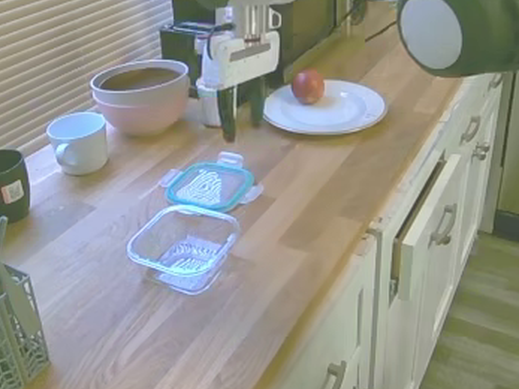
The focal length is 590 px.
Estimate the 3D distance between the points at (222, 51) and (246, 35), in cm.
5.8
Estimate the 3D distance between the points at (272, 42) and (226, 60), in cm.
14.7
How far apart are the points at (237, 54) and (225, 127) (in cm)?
12.3
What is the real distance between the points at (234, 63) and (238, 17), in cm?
7.2
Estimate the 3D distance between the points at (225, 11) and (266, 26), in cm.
7.5
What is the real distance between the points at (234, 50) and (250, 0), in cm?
11.8
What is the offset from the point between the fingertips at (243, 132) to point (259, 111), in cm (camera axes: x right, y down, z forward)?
2.9, -3.6, 1.9
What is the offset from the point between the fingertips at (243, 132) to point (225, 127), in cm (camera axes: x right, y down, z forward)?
-2.9, -0.8, -4.6
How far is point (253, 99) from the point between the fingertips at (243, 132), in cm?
6.3
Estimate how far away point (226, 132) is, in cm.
97.8
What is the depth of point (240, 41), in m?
0.938
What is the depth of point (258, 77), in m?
1.025
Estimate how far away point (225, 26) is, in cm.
92.4
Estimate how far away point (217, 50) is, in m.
0.894
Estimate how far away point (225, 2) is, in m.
0.809
